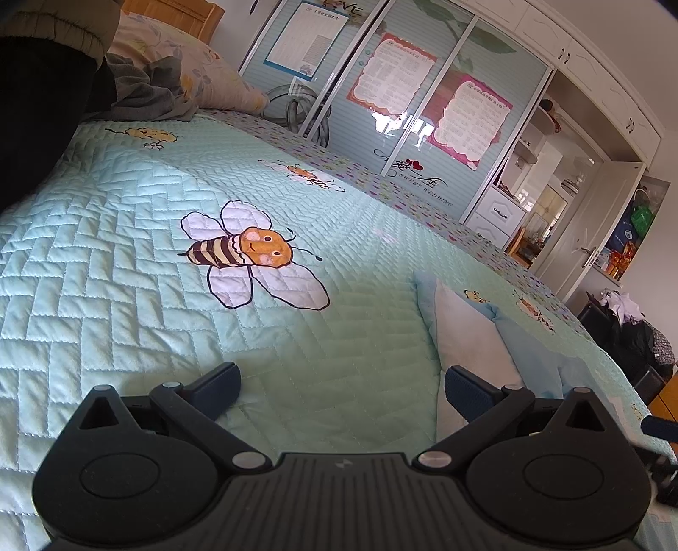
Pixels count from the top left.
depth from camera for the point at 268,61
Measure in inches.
approx. 74.2 in

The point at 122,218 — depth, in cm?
approx. 19.4 cm

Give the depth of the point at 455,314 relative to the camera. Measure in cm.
approx. 31.4 cm

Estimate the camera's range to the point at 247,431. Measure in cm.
approx. 12.0 cm

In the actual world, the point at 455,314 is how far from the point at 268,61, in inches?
approx. 97.4 in

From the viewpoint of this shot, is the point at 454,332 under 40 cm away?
yep

